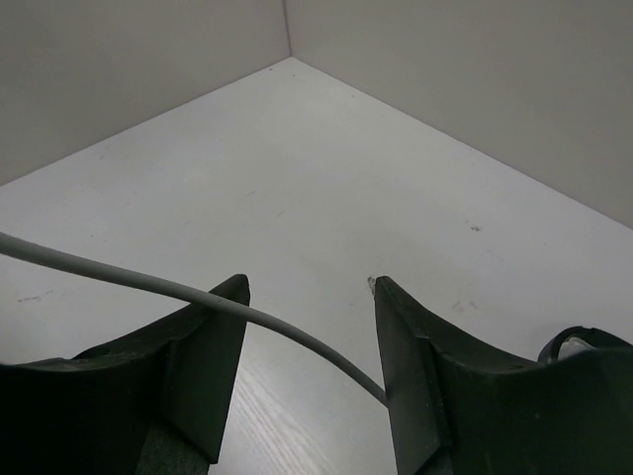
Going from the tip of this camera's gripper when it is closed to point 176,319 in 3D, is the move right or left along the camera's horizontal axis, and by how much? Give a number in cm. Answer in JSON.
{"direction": "left", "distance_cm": 3.2}

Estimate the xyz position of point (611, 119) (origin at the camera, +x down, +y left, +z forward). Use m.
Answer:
(-0.136, -0.336, 0.451)

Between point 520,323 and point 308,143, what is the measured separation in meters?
0.42

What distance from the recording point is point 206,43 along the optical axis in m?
0.72

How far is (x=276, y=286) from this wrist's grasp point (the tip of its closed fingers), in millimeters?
332

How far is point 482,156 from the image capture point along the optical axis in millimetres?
613

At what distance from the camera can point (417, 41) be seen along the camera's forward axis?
0.59 meters

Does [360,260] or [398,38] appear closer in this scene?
[360,260]

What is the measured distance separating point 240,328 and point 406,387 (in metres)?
0.07

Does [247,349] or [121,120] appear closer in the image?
[247,349]

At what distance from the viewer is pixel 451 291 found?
0.46 meters

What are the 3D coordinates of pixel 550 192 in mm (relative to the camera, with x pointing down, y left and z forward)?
(-61, -325, 556)

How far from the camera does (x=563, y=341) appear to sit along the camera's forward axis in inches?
14.67

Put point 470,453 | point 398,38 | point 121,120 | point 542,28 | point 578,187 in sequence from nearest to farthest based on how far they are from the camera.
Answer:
point 470,453
point 542,28
point 578,187
point 398,38
point 121,120

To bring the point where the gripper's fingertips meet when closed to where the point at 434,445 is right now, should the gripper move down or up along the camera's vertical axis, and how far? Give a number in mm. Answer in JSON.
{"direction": "down", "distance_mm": 18}

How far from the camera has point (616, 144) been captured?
0.46 m

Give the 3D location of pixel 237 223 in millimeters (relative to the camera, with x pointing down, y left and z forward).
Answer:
(-16, 122, 543)

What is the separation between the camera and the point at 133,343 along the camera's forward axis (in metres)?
0.08

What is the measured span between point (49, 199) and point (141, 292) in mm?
265

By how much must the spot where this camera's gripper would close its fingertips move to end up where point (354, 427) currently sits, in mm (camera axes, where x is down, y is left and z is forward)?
(164, -34, 216)

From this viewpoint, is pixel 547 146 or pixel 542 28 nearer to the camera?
pixel 542 28

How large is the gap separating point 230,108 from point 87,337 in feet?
1.56

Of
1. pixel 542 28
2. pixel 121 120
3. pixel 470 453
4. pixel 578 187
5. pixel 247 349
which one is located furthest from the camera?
pixel 121 120

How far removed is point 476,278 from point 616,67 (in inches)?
10.86

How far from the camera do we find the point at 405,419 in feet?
0.31

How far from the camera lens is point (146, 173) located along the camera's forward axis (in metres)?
0.62

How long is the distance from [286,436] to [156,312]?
0.21 m
